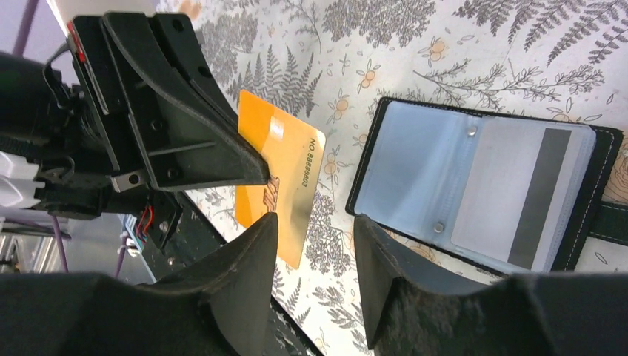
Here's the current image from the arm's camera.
[request] A cursor meant for the whitish-grey credit card at x=532, y=153 was placed on the orange-yellow card at x=289, y=142 by mistake. Which direction, as seen in this photo, corrects it: left or right?
[reply] Right
[request] Would lifting the whitish-grey credit card at x=532, y=153 straight up in the picture leave it on the right side of the image?
[reply] Yes
